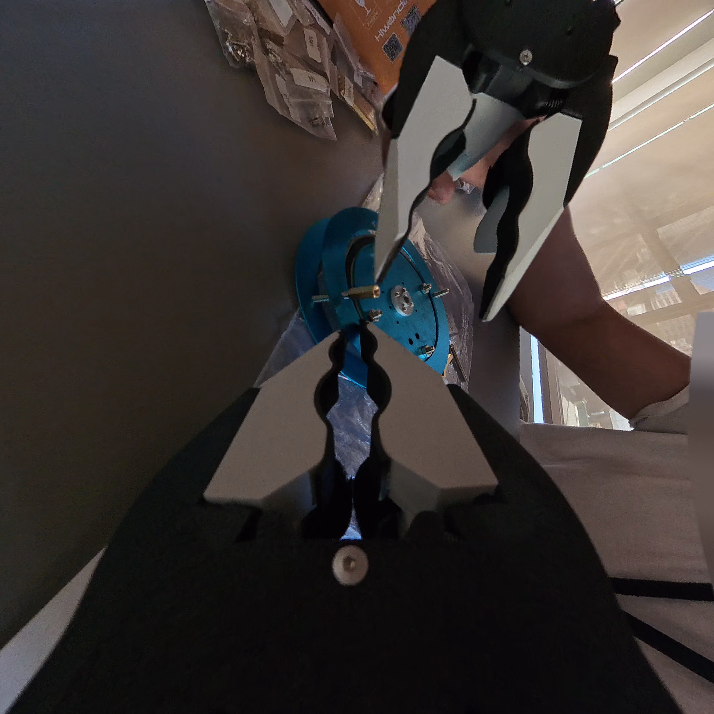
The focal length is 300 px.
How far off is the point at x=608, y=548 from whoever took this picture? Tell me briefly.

Looks like 29.8 cm.

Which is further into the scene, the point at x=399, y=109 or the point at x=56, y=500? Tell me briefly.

The point at x=399, y=109 is the farther one.

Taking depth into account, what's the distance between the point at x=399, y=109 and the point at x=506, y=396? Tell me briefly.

About 30.5 cm, straight-line.

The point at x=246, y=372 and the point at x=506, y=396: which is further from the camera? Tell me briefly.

The point at x=506, y=396 is deeper.

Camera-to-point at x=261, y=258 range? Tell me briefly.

It's about 15.5 cm away.

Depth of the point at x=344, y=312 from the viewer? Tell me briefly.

The depth is 15.2 cm.

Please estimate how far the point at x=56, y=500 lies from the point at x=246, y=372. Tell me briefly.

Around 6.8 cm, point to point.

